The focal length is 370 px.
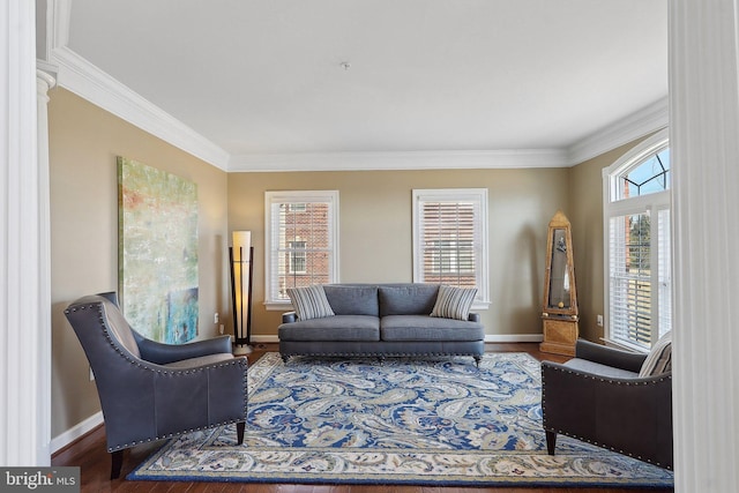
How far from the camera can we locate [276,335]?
5.31 m

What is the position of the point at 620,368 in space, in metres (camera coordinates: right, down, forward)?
(1.74, 0.85, 2.53)

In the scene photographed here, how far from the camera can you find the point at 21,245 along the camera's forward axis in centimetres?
65

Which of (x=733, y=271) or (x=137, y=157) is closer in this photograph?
(x=733, y=271)

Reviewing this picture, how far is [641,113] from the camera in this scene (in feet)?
11.9

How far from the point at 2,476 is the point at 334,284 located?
430cm

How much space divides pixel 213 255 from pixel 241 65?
287 cm

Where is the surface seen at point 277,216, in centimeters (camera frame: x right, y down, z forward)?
(-134, -44, 534)

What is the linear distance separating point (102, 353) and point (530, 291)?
492 cm

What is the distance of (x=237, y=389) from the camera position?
2.40m

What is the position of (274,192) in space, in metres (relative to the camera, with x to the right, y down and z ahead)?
(-1.38, -0.79, 5.30)

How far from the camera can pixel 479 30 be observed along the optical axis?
2248mm

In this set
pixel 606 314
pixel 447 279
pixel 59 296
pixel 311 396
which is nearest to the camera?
pixel 59 296

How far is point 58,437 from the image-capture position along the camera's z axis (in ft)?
8.02

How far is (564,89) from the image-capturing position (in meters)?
3.14

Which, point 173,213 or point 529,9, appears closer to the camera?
point 529,9

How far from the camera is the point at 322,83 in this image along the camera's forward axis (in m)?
2.95

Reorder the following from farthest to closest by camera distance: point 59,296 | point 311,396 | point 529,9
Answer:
point 311,396 → point 59,296 → point 529,9

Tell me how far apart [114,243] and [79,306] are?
3.73 feet

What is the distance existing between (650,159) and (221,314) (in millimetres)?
5447

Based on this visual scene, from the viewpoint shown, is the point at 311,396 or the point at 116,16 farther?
the point at 311,396

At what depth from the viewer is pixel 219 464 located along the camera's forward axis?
225 cm

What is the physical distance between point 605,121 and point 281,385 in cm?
435
